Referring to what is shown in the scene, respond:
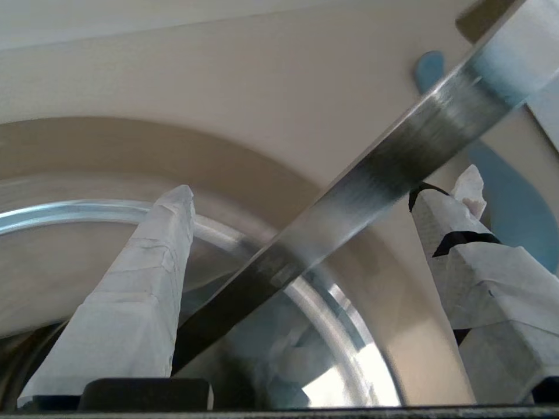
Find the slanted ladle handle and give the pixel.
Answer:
(364,181)

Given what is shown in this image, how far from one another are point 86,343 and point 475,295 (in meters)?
0.081

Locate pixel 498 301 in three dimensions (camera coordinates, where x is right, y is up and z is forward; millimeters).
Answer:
(44, -19, 75)

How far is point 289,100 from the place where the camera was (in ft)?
0.617

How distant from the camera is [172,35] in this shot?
0.181 metres

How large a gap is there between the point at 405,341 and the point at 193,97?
0.497 feet

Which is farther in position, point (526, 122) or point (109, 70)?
point (526, 122)

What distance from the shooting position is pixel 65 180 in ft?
0.484

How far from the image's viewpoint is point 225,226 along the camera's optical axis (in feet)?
0.520

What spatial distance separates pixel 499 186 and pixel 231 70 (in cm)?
15.7

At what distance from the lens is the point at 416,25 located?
0.225 m

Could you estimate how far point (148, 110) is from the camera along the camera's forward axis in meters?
0.168

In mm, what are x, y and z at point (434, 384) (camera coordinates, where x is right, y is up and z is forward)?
(71, -80, 171)

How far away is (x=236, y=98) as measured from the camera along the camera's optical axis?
0.593 feet

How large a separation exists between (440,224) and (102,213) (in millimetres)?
124

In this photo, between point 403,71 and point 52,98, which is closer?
point 52,98

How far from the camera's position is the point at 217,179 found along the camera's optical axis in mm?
166
